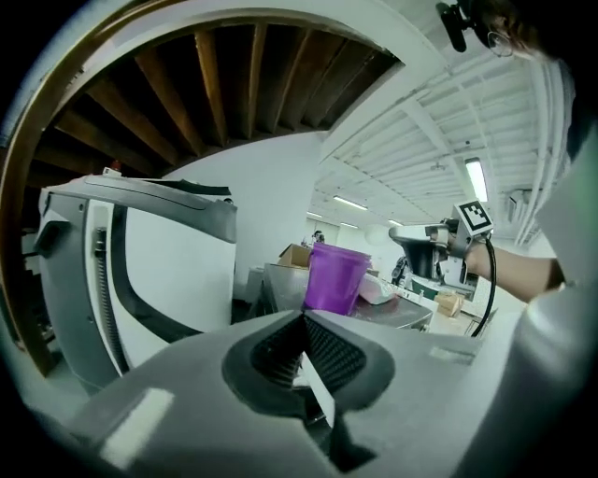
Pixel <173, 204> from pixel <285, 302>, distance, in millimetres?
347 mm
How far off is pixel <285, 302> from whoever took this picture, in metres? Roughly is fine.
0.33 m
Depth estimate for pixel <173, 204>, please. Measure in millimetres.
241 mm
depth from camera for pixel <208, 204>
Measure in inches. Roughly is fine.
12 in
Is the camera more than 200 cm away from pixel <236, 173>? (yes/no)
no
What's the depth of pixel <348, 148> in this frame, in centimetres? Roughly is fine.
201 cm
